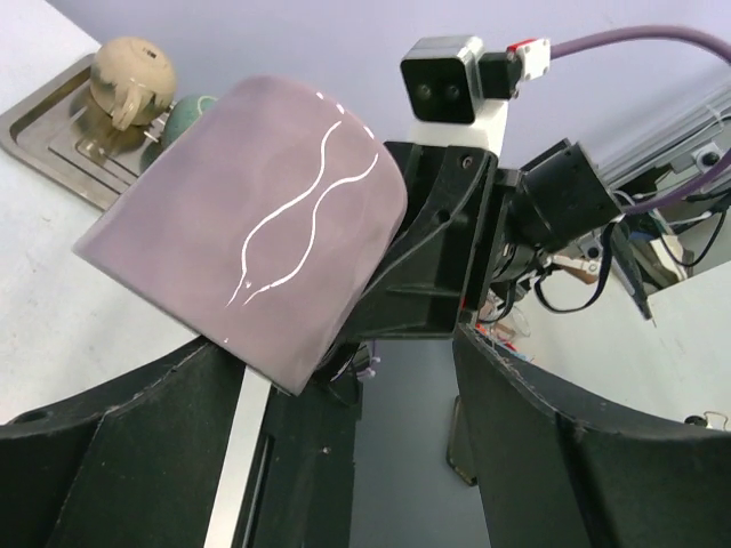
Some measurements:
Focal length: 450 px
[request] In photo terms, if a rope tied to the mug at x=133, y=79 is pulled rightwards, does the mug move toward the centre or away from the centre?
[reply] Toward the centre
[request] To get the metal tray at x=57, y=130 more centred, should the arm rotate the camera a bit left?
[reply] Yes
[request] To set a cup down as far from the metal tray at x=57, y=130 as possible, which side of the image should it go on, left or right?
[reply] Right
